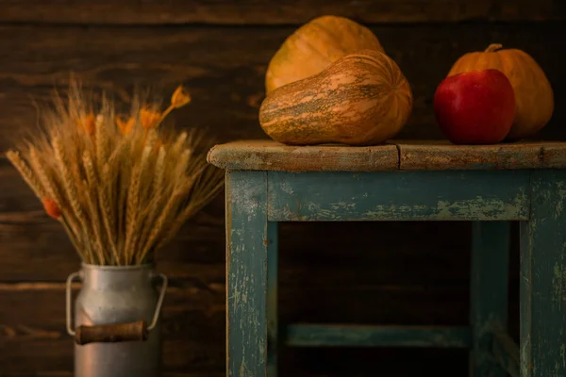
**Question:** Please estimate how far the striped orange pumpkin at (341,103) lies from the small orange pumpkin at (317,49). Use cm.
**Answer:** 15.5 cm.

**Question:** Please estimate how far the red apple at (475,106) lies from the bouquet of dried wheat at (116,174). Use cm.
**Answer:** 39.2 cm.

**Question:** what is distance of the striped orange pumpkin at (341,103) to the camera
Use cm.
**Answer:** 92.2 cm.

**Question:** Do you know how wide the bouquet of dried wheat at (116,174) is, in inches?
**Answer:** 9.0 in.

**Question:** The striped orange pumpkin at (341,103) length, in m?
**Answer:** 0.151 m.

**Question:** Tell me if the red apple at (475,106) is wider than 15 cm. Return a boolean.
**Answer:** False

